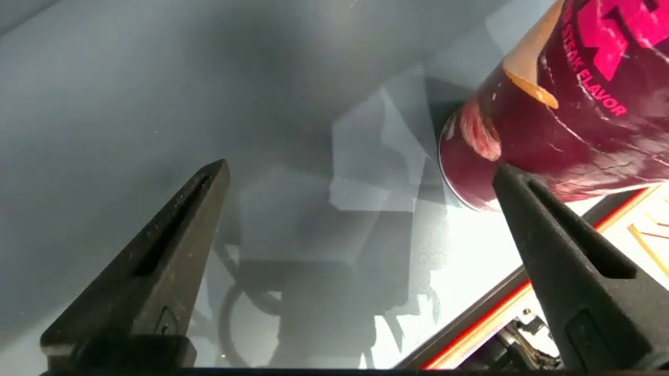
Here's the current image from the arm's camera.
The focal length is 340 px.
I need to know: is point (605, 112) nearer the camera than the grey shelf at pixel (156, 94) is? Yes or no? Answer: Yes.
Tell which is farther away: point (218, 309) or point (581, 39). Answer: Point (218, 309).
Looking at this photo, what's the depth of point (85, 322)? Answer: Approximately 2.6 in.
From the camera, how far is point (359, 231)? Answer: Approximately 6.9 in.
What's the 3D distance point (581, 39) to the grey shelf at pixel (156, 94)? Answer: Approximately 7.5 in.
